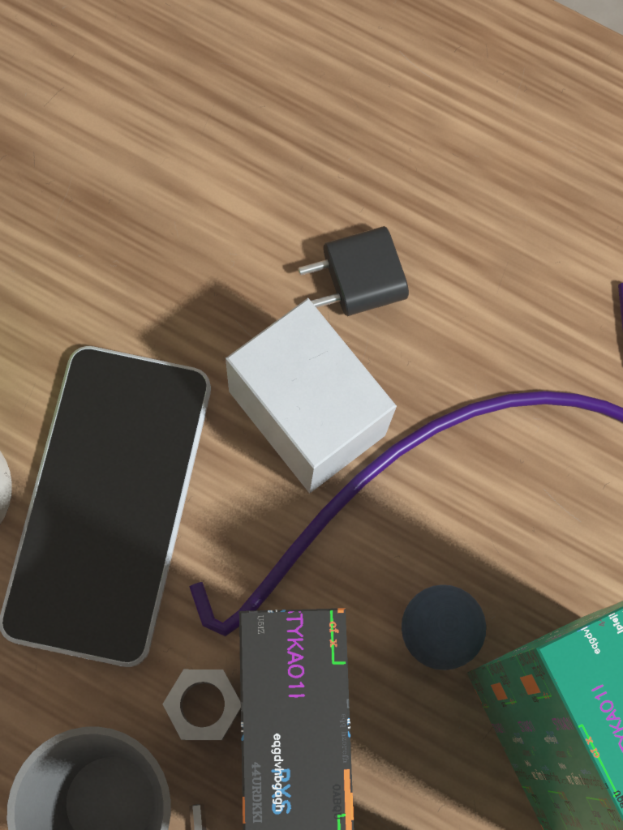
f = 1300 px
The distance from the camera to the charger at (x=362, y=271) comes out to 659 millimetres.
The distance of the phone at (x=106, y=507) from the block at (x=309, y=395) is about 119 millimetres.
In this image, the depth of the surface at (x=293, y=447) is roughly 601 millimetres.
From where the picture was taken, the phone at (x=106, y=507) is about 636 millimetres away.
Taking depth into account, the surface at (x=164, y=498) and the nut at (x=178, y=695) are 96 millimetres apart.
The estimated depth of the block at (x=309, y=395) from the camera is 598 millimetres.
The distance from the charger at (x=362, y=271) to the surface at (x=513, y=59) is 158 millimetres.
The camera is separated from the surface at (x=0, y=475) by 613 millimetres.
